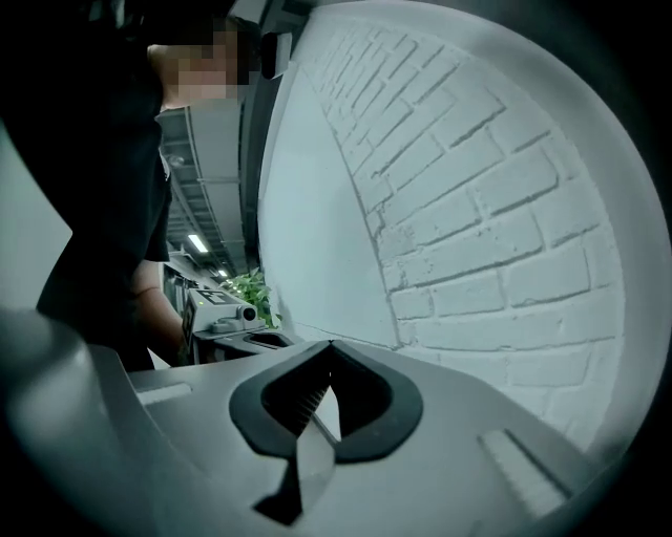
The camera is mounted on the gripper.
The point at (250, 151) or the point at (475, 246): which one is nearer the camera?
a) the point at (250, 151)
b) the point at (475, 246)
b

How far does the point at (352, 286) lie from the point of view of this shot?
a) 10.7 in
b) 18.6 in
b

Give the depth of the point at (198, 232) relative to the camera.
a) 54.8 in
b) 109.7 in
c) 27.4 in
b

